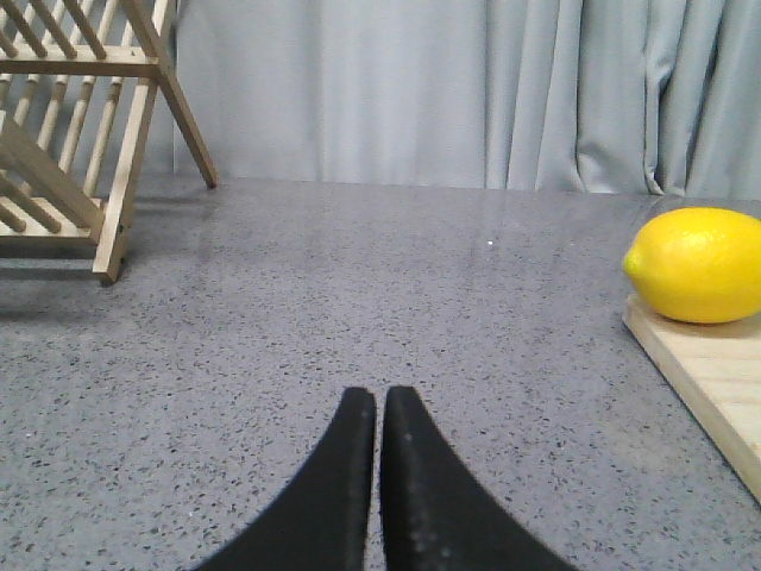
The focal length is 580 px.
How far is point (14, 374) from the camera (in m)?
0.31
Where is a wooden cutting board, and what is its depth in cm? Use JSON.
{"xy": [709, 363], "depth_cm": 29.6}
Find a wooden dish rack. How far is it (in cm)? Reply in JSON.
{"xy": [51, 26], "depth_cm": 42.4}
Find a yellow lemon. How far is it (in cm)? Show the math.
Location: (693, 261)
Opposite edges: (692, 207), (692, 321)
Apparent size = 321 - 207 = 114 px
Actual size ≈ 6.3 cm
Depth = focal length × actual size / apparent size = 580 × 6.3 / 114 = 32.1 cm
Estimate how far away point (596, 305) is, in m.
0.40
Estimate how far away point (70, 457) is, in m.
0.25
